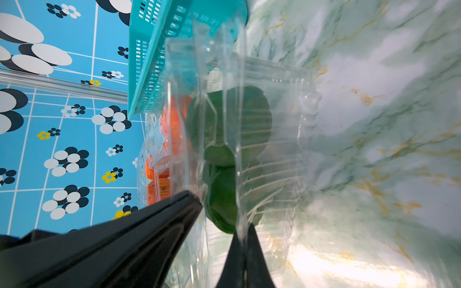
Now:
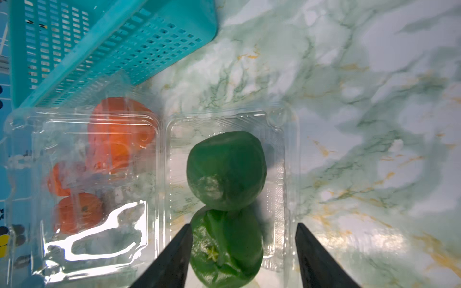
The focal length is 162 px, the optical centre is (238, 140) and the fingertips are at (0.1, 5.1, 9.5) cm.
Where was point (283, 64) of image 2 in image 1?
[309, 18]
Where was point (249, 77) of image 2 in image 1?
[276, 46]
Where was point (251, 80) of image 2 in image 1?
[278, 48]
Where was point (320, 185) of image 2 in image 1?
[364, 143]
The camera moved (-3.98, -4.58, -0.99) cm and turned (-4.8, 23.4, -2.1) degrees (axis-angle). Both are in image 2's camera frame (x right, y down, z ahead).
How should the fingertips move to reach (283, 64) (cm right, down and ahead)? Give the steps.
In image 1: (309, 18)
Lens distortion: small
With the camera's turn undone = (309, 18) rotated by (4.8, -23.4, 2.1) degrees = (245, 10)
Shift in y = 10 - 64 = -54 px
Pixels from centre = 10 - 140 = -130 px
Depth = (focal length · move down - pixels from centre · move ahead) / shift = (162 · (-4.58) - (-130) · (-0.99)) / (-54) = (-741.96 - 128.7) / (-54) = -870.66 / (-54) = 16.1 cm
Right of the camera ≈ 4.4 cm
Down from the camera ≈ -7.1 cm
Offset = (right, down, depth) - fingertips = (4.4, -7.1, 16.1) - (0.1, 5.1, 9.5) = (4.3, -12.2, 6.6) cm
Would closing now pinch that exact spot? no
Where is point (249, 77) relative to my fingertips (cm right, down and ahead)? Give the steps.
In image 1: (276, 46)
Lens distortion: small
With the camera's turn undone = (276, 46) rotated by (4.8, -23.4, 2.1) degrees = (213, 29)
Shift in y = 29 - 77 = -48 px
Pixels from centre = 29 - 140 = -111 px
Depth = (focal length · move down - pixels from centre · move ahead) / shift = (162 · (-4.58) - (-111) · (-0.99)) / (-48) = (-741.96 - 109.89) / (-48) = -851.85 / (-48) = 17.7 cm
Right of the camera ≈ 1.2 cm
Down from the camera ≈ -6.5 cm
Offset = (right, down, depth) - fingertips = (1.2, -6.5, 17.7) - (0.1, 5.1, 9.5) = (1.1, -11.6, 8.2) cm
Would closing now pinch that exact spot? no
